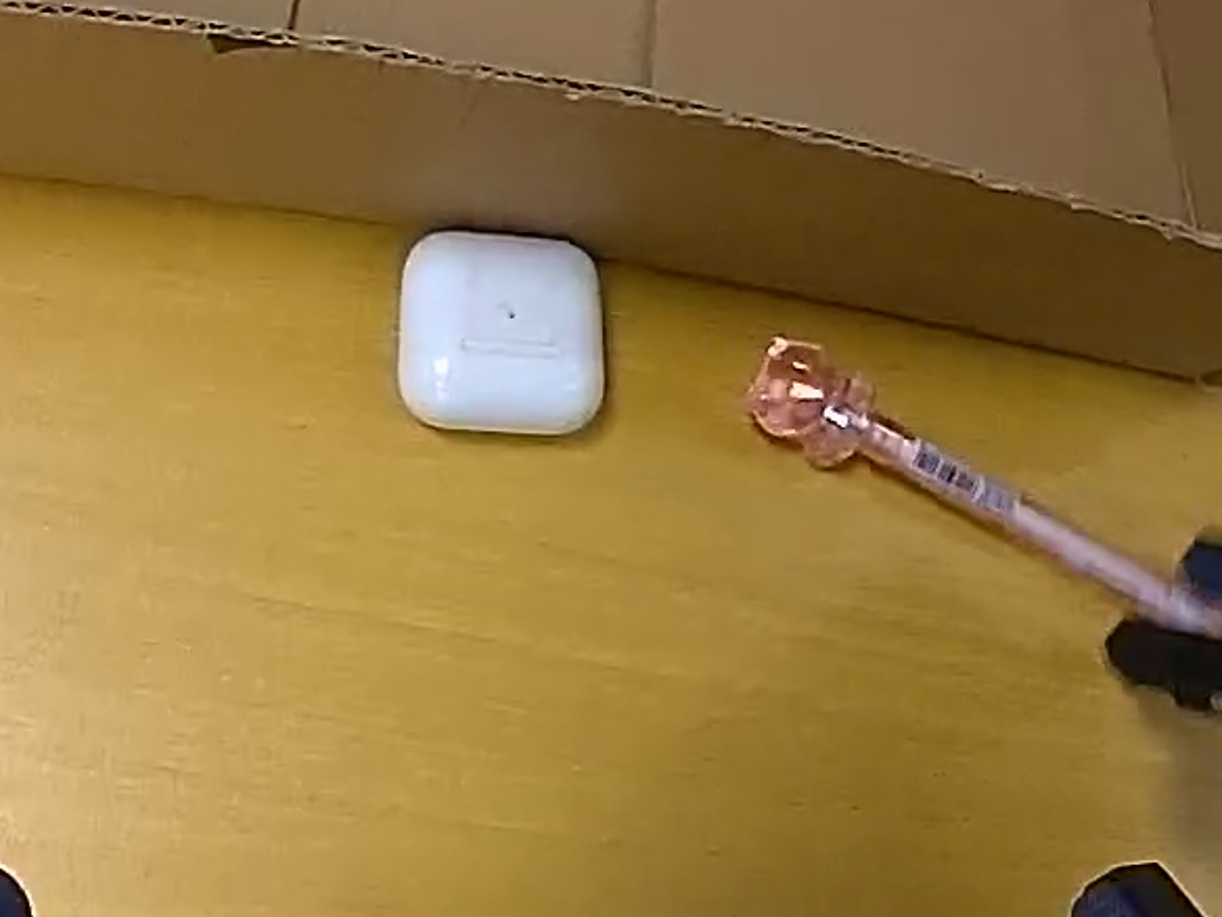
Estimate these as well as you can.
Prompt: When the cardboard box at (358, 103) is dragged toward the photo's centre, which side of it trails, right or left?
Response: left

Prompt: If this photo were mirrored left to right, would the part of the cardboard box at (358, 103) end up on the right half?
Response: yes

